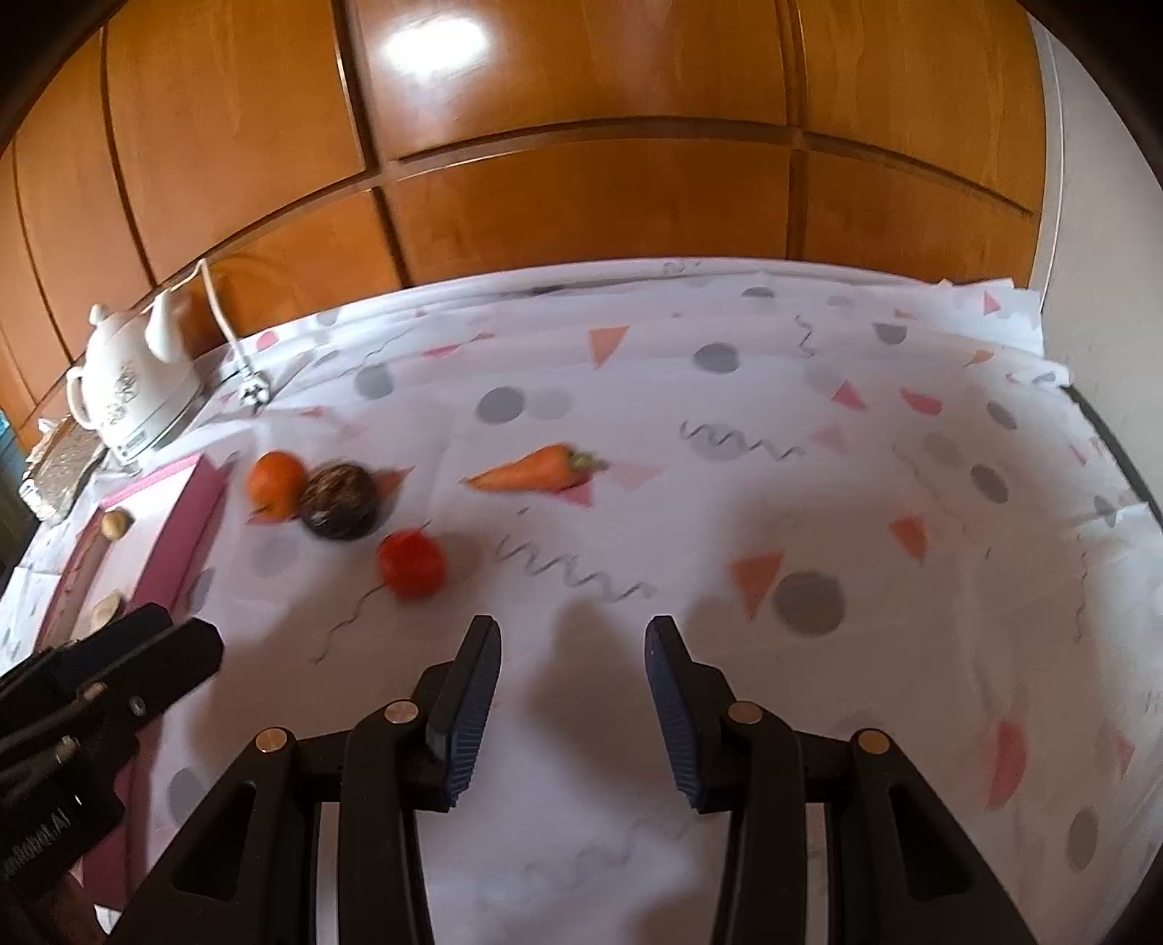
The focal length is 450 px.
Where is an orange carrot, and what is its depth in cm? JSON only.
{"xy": [533, 469], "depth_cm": 20.6}
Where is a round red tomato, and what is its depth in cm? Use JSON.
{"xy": [411, 564], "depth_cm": 16.7}
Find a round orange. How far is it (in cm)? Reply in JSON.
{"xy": [276, 485], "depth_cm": 20.0}
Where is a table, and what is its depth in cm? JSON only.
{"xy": [835, 509], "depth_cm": 18.2}
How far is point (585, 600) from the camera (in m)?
0.169
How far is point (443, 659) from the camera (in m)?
0.157
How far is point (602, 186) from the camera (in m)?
0.318
